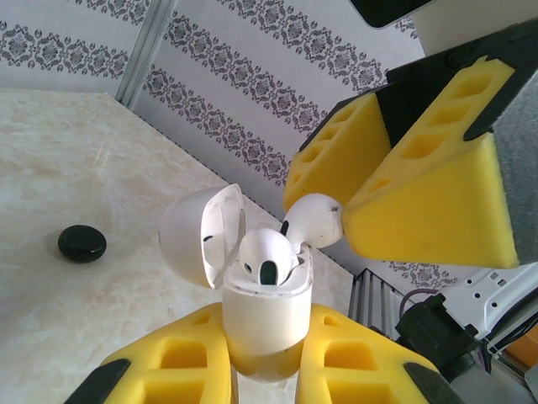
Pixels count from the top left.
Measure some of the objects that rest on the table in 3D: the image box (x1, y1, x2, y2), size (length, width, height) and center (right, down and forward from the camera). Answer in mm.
1. black round stone: [58, 225, 107, 263], [46, 38, 20], [-209, 51, 362] mm

